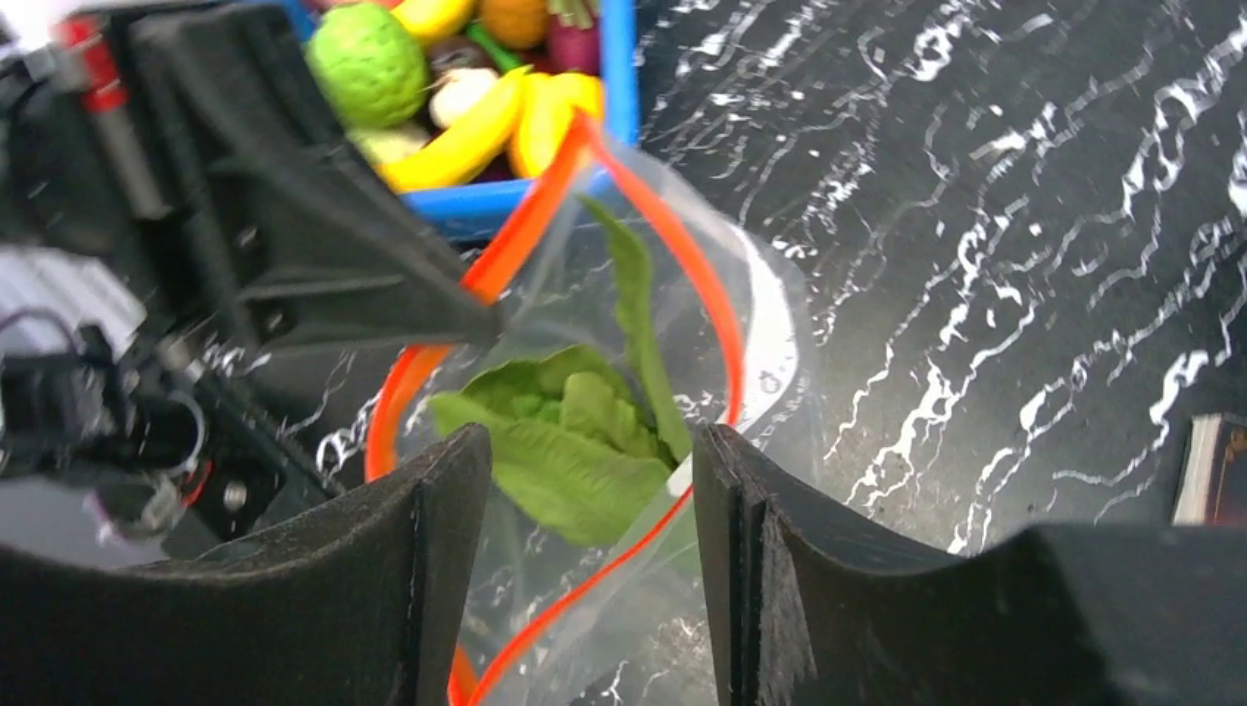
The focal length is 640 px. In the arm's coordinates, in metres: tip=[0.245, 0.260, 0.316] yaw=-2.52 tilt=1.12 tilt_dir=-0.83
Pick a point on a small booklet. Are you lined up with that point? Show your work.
Small booklet: at (1213, 477)
Going straight down, the gripper lands at: (704, 482)
Error right in the image ≈ 0.289 m
Error up in the image ≈ -0.003 m
Image right, in the arm's axes = (cos(yaw), sin(yaw)) = (cos(-2.52), sin(-2.52)) = (-0.813, -0.582)
Image up, in the arm's axes = (-sin(yaw), cos(yaw)) = (0.582, -0.813)
Move = error right × image right + error up × image up = 0.289 × (-0.813, -0.582) + (-0.003) × (0.582, -0.813) = (-0.237, -0.166) m
New position = tip + move = (0.245, 0.260) + (-0.237, -0.166) = (0.008, 0.094) m
Length of the move = √((-0.237)² + (-0.166)²) = 0.289 m
Lined up (within 0.02 m)? 0.289 ≥ 0.02, so no
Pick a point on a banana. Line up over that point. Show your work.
Banana: at (465, 147)
Going straight down, the gripper lands at: (704, 482)
Error right in the image ≈ -0.125 m
Error up in the image ≈ 0.195 m
Image right, in the arm's axes = (cos(yaw), sin(yaw)) = (cos(-2.52), sin(-2.52)) = (-0.813, -0.582)
Image up, in the arm's axes = (-sin(yaw), cos(yaw)) = (0.582, -0.813)
Move = error right × image right + error up × image up = -0.125 × (-0.813, -0.582) + 0.195 × (0.582, -0.813) = (0.215, -0.086) m
New position = tip + move = (0.245, 0.260) + (0.215, -0.086) = (0.460, 0.174) m
Length of the move = √(0.215² + (-0.086)²) = 0.232 m
Lined up already (within 0.02 m)? 0.232 ≥ 0.02, so no
